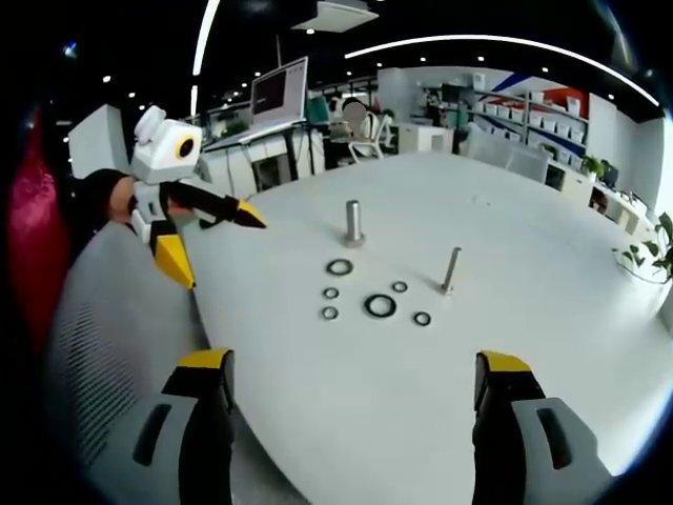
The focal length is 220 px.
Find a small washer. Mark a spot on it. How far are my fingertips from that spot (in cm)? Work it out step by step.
Where the fingertips would meet: pixel (351, 359), depth ≈ 12.5 cm
Small washer: pixel (372, 299), depth ≈ 24.0 cm
Forward = object depth − fingertip depth = 24.0 − 12.5 = 11.5 cm
Right of the fingertips ≈ 2.6 cm
Down from the fingertips ≈ -1.6 cm
Total distance = √(forward² + right² + down²) = √(11.5² + 2.6² + (-1.6)²) = 11.9 cm
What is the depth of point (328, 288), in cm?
25.8
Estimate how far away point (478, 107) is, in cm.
267.9
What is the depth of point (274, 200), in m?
0.502
